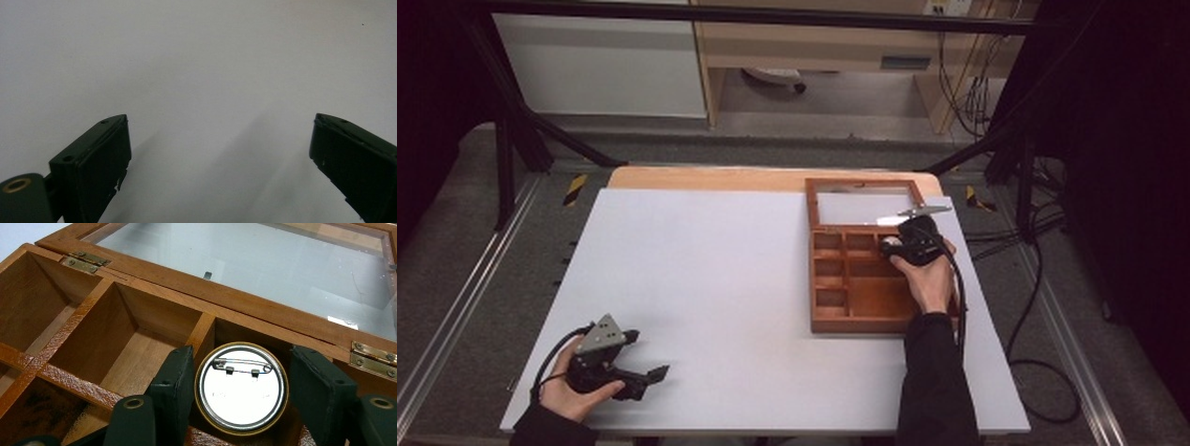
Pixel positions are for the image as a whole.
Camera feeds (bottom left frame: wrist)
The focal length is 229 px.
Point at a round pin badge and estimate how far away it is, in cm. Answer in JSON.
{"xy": [241, 388], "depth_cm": 9.1}
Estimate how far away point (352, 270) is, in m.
0.200
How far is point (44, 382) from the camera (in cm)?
11.1
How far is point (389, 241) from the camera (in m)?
0.219
